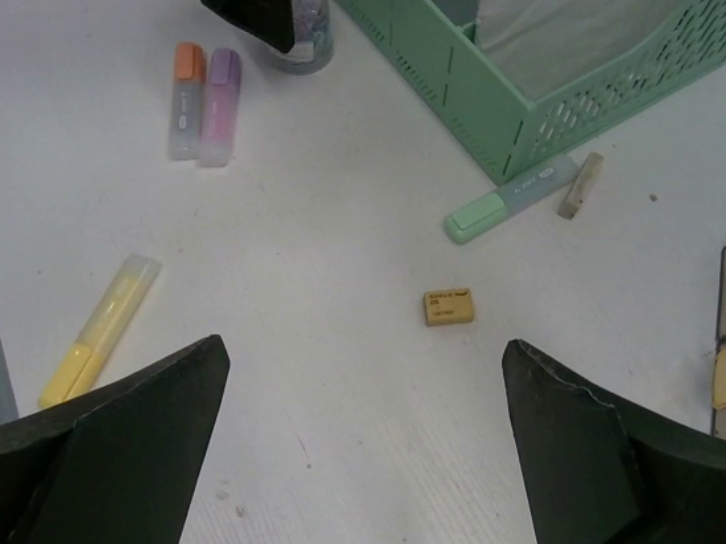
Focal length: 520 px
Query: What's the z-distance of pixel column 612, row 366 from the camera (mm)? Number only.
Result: 344
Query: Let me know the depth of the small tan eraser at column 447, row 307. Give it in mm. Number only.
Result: 354
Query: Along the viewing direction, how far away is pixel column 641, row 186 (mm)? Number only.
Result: 408
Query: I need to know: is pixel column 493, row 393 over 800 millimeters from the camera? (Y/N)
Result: N
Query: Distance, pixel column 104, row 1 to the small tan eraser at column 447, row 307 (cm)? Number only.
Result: 44.5
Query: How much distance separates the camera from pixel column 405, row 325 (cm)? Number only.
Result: 36.2
